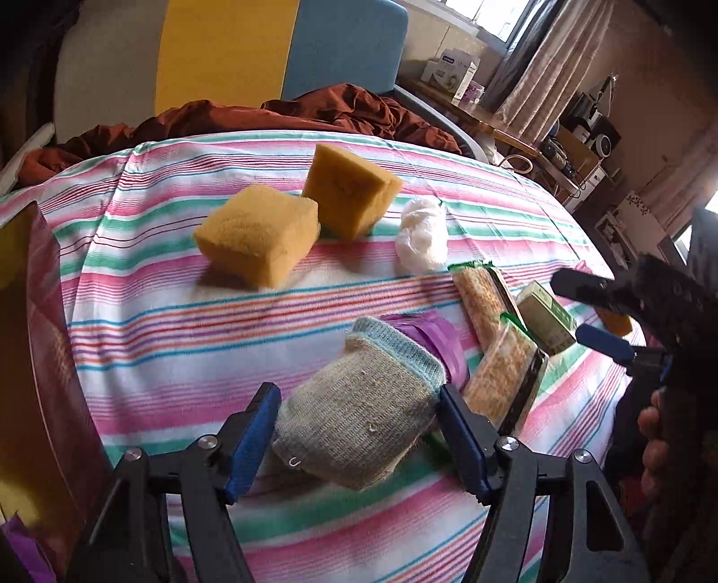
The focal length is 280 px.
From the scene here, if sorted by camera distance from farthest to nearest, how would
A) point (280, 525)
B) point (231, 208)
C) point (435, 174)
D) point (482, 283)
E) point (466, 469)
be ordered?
1. point (435, 174)
2. point (482, 283)
3. point (231, 208)
4. point (280, 525)
5. point (466, 469)

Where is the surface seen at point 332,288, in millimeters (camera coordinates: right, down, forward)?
(-17, -17, 187)

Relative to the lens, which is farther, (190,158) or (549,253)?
(549,253)

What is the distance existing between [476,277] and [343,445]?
0.588 ft

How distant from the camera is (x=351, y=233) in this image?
20.4 cm

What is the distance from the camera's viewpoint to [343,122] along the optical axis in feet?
1.18

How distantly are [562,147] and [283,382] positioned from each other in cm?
225.8

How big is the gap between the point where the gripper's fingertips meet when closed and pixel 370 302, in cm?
7.4

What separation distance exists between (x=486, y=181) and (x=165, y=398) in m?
0.52

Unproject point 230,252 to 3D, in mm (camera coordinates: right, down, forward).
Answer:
(-72, -35, 143)

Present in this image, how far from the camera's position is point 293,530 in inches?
3.95

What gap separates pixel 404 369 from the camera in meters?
0.11

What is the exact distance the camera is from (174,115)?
0.737 feet

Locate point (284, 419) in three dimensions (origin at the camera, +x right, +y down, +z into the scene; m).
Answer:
(-0.028, 0.040, 0.097)

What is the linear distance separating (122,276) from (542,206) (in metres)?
0.69

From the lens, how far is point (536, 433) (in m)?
0.17

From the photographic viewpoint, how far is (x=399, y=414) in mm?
97

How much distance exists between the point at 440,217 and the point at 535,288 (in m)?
0.12

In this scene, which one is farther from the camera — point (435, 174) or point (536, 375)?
point (435, 174)

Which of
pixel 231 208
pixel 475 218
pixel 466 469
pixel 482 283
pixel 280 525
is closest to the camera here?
pixel 466 469

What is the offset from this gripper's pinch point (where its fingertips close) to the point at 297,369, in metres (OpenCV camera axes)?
(-0.033, -0.004, 0.018)

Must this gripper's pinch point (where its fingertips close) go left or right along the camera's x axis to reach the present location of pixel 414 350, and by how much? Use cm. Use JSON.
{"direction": "right", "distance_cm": 2.4}

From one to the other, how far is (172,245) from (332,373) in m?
0.15

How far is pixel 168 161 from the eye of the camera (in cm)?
20.7

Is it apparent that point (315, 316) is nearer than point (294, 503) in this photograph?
No

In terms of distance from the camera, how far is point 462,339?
199 mm

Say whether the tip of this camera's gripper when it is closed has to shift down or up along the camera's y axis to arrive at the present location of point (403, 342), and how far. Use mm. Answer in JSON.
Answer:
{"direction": "up", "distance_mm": 23}
